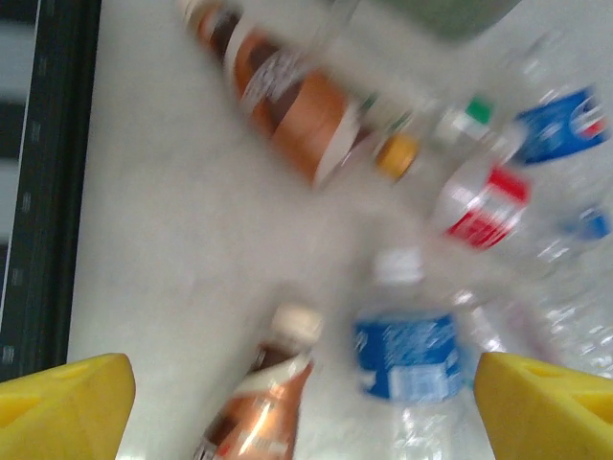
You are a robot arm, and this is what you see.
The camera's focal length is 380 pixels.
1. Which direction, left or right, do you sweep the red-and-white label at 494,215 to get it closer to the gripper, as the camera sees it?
left
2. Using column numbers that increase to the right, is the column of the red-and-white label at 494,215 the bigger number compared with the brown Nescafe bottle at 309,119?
yes
